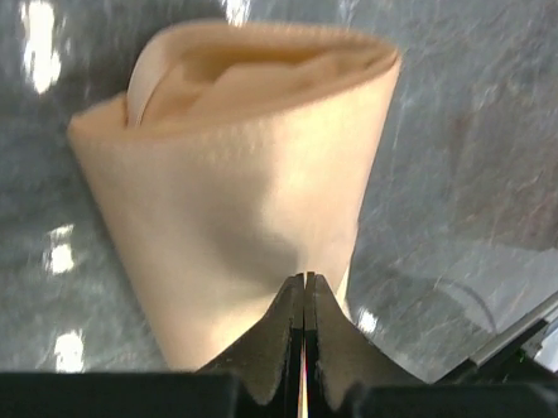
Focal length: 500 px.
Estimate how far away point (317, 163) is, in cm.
12.9
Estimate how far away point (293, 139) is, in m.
0.121
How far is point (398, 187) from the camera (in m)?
0.249
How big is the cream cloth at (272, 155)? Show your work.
Actual span: about 8.5 cm
Edge pixels: (109, 231), (388, 103)
Span in the image = sqrt((388 - 109)^2 + (231 - 103)^2) = 307 px
